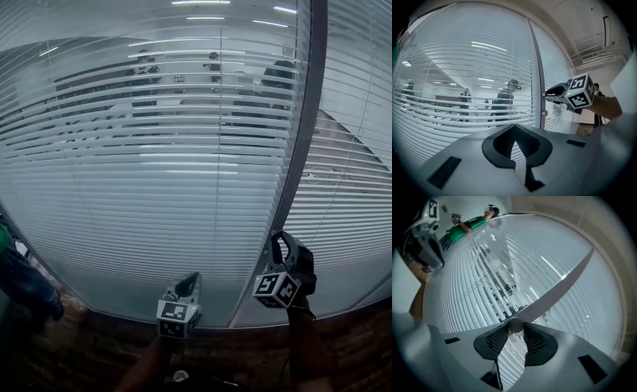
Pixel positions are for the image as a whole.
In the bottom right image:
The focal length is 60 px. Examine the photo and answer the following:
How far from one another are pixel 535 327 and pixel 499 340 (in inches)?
2.39

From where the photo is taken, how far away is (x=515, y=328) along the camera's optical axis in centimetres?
10.8

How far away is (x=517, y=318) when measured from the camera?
109mm

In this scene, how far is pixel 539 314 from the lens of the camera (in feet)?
0.367

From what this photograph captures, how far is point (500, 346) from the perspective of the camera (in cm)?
7.5

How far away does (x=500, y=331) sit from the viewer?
0.255ft

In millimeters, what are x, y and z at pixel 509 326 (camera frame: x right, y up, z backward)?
(-11, -65, -107)

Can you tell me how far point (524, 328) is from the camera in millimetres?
99

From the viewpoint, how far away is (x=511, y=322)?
108 millimetres

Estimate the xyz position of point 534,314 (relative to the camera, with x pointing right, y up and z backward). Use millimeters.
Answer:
(42, -43, -113)

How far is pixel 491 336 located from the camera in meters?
0.057
